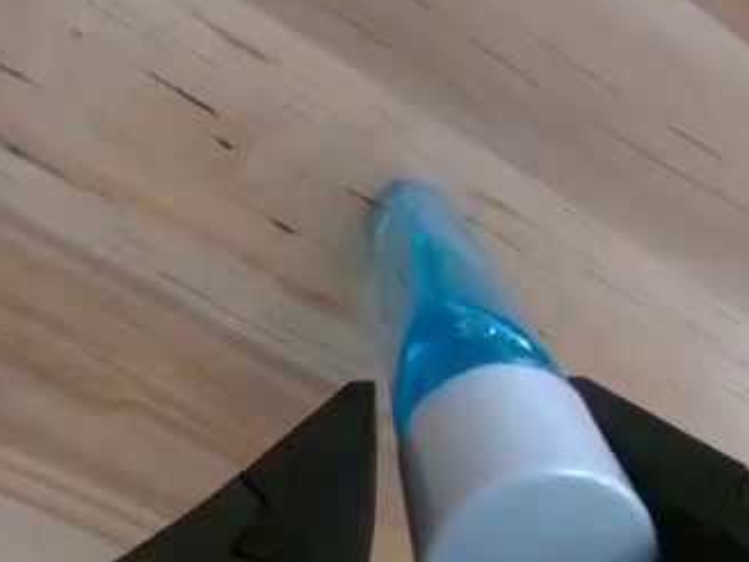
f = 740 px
Measured from the fingertips, the translucent blue tube at x=455, y=332 is 1.0 in away.
